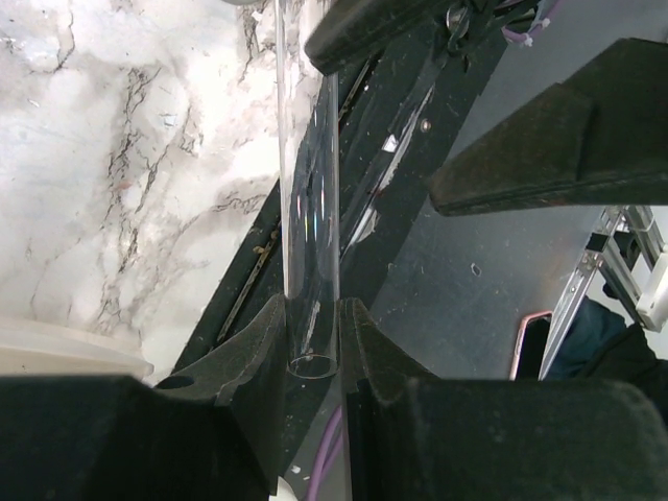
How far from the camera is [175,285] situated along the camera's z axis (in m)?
0.29

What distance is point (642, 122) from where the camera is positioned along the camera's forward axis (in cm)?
9.7

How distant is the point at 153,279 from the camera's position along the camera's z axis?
27.8 centimetres

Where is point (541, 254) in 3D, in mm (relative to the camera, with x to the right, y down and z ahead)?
(289, -2, 574)

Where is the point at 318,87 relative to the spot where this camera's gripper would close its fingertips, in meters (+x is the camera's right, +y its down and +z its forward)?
(0.001, -0.069, -0.028)

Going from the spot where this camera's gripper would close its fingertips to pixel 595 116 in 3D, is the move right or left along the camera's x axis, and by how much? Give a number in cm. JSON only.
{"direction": "right", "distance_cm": 7.4}

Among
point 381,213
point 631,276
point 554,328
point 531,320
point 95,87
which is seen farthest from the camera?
point 631,276

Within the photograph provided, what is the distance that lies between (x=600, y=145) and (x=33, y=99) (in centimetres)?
26.3

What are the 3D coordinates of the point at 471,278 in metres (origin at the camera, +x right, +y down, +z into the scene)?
(0.161, 0.027, 0.490)

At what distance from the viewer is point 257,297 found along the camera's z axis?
0.33m

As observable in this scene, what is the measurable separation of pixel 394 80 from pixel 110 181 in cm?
24.2

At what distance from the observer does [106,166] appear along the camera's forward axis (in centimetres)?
24.5

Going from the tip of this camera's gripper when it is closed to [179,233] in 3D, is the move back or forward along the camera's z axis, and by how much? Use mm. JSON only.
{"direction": "forward", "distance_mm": 131}

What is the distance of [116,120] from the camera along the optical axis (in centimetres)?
24.2

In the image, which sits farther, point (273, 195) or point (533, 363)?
point (533, 363)

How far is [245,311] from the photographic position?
12.97 inches

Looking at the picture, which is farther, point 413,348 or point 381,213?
point 413,348

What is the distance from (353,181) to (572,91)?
246mm

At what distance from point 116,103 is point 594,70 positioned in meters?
0.24

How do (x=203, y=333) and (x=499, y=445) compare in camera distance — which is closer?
(x=499, y=445)

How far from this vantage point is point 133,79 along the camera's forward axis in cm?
24.2

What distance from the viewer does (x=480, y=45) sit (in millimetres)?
404

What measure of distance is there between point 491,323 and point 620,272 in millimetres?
369

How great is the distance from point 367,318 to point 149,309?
0.22 meters

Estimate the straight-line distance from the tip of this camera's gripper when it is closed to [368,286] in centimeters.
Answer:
24.9

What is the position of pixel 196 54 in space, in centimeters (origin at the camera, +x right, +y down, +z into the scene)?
(-8.9, -12.8, 25.9)

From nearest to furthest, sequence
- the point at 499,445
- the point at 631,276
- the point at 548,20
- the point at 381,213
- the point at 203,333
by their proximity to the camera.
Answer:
the point at 499,445, the point at 203,333, the point at 381,213, the point at 548,20, the point at 631,276
